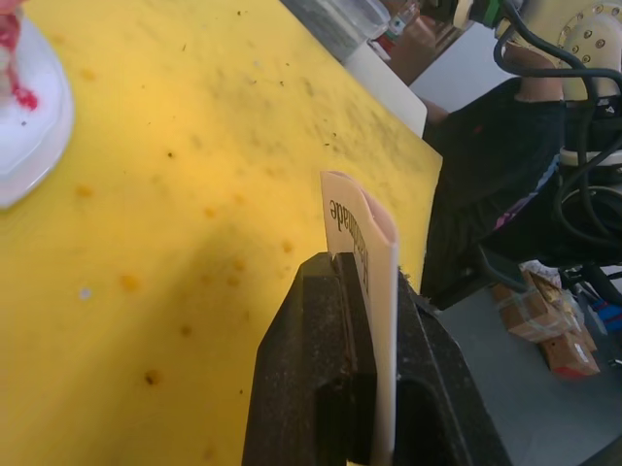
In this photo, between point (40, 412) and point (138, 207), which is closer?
point (40, 412)

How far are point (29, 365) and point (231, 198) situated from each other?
0.313ft

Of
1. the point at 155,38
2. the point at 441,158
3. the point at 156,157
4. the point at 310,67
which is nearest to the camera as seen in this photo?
the point at 156,157

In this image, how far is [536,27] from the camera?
0.296 metres

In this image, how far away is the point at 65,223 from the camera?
4.47 inches

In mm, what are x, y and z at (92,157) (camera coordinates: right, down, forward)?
(-76, -26, 132)

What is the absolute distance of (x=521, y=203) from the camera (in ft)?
2.580

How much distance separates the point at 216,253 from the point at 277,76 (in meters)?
0.167

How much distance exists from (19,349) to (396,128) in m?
0.346

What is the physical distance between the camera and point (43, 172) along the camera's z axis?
0.106 m

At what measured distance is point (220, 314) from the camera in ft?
0.430

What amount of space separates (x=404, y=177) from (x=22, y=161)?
0.867ft

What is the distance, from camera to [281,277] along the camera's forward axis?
16.0 cm

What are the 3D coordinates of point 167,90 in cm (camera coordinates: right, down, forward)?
(-6.7, -6.6, 17.9)

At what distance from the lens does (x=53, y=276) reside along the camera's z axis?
103 mm

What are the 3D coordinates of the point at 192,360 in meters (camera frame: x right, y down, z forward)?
(-0.036, 0.039, 0.116)

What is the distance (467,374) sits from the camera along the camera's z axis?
0.063 m

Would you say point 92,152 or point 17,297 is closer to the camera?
point 17,297

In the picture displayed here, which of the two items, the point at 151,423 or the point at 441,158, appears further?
the point at 441,158

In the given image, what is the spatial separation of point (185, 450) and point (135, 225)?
0.071 m

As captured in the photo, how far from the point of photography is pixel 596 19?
0.910 ft

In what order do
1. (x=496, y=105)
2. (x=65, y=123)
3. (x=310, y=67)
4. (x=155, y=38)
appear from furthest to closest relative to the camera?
(x=496, y=105), (x=310, y=67), (x=155, y=38), (x=65, y=123)

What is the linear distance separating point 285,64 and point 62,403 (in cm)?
25.9
